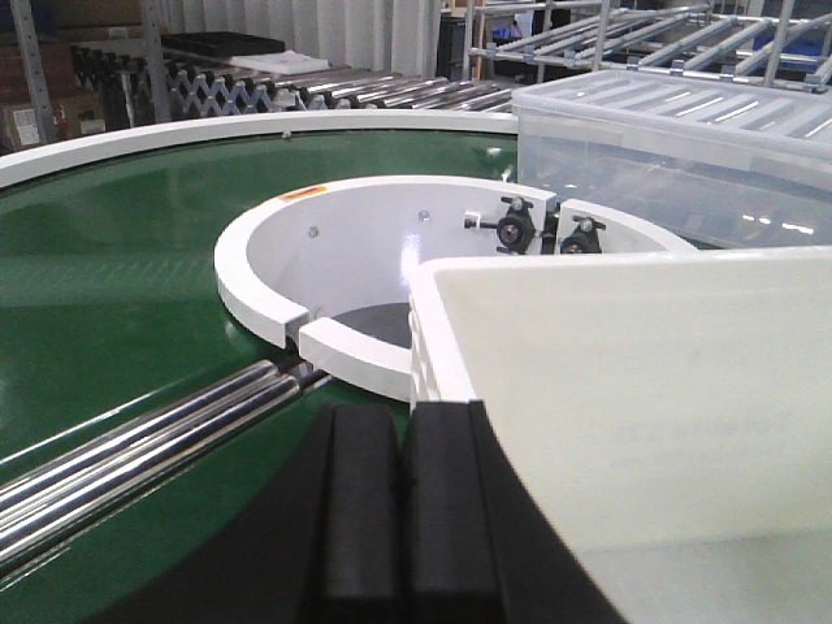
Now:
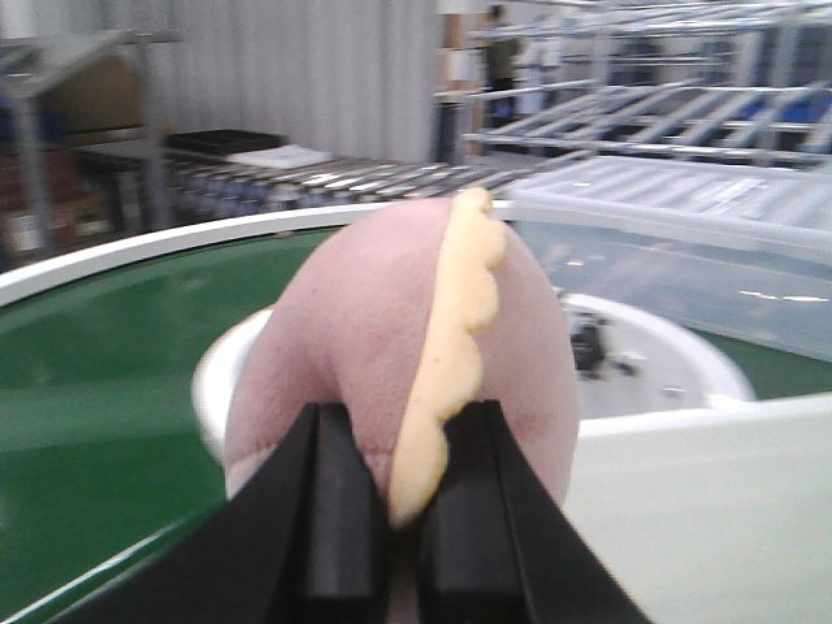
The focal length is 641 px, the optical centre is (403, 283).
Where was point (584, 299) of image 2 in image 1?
[579, 205]
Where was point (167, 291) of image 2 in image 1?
[170, 181]
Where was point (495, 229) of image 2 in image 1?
moved
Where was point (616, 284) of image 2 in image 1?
[612, 191]
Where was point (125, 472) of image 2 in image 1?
[138, 331]
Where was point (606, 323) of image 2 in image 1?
[601, 226]
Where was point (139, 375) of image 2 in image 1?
[147, 252]
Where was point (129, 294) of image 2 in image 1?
[132, 181]
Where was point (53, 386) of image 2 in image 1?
[64, 257]
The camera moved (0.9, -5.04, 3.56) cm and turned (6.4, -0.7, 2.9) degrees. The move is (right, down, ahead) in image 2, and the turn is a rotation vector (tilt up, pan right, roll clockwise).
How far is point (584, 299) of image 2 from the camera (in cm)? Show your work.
In image 1: (579, 205)
Lens distortion: small
Without the rotation = (579, 205) rotated by (-6.4, 0.7, -2.9) degrees = (584, 268)
Shift in y = 268 − 299 = -31 px
Pixels from centre = 268 − 283 = -15 px
Depth = (focal length × move down − pixels from centre × move ahead) ÷ shift = (641 × (-5.04) − (-15) × 3.56) ÷ (-31) = (-3230.64 − (-53.4)) ÷ (-31) = -3177.24 ÷ (-31) = 102.5 cm
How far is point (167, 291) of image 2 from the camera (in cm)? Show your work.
In image 1: (170, 181)
Lens distortion: small
Without the rotation = (170, 181) rotated by (-6.4, 0.7, -2.9) degrees = (178, 265)
Shift in y = 265 − 291 = -26 px
Pixels from centre = 265 − 283 = -18 px
Depth = (focal length × move down − pixels from centre × move ahead) ÷ shift = (641 × (-5.04) − (-18) × 3.56) ÷ (-26) = (-3230.64 − (-64.08)) ÷ (-26) = -3166.56 ÷ (-26) = 121.8 cm
